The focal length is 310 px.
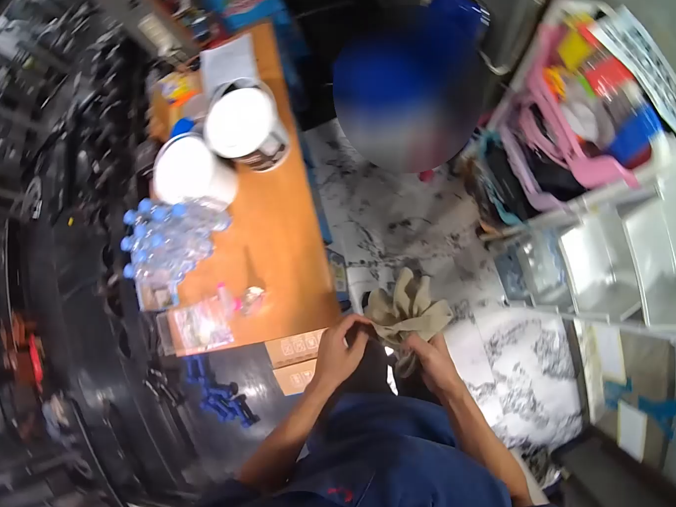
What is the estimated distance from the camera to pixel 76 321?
2.073 meters

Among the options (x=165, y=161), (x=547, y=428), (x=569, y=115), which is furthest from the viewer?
(x=547, y=428)

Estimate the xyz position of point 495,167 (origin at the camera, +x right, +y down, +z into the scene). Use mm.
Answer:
(583, -318, 995)

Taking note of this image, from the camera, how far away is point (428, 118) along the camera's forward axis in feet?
4.944

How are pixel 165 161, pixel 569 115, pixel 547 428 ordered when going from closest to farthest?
pixel 569 115
pixel 165 161
pixel 547 428

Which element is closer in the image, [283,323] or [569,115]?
[569,115]

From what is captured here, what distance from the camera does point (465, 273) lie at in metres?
1.536

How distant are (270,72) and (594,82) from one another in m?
1.026

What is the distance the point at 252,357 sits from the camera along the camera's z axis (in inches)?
70.70

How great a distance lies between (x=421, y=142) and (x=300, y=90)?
0.846m

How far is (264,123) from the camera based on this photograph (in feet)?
2.340

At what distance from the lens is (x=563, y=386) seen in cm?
142.7

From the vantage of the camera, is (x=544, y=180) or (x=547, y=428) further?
(x=547, y=428)

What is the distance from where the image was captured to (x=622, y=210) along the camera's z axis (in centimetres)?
44.8

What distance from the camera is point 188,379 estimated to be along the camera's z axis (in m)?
1.784

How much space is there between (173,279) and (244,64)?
856 millimetres

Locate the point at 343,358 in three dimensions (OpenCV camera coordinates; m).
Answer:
(0.008, 0.181, 0.506)

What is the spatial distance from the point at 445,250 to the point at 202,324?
125.0 centimetres

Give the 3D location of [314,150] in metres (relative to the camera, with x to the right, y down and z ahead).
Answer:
(-0.144, -0.612, 1.744)

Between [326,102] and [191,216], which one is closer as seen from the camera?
[191,216]

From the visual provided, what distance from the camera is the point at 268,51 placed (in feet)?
3.259

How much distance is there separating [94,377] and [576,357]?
13.040 feet

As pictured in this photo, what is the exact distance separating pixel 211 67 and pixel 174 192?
68.4cm
